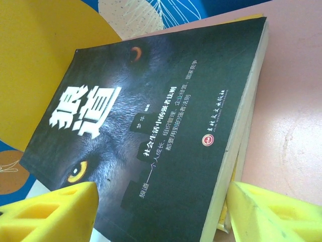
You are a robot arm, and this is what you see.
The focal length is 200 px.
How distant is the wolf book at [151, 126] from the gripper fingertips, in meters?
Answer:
0.046
